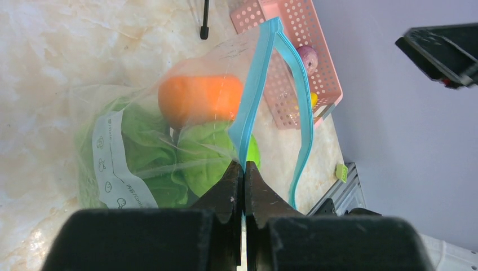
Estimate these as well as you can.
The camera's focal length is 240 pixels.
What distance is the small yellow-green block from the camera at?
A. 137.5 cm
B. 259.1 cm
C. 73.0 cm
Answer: C
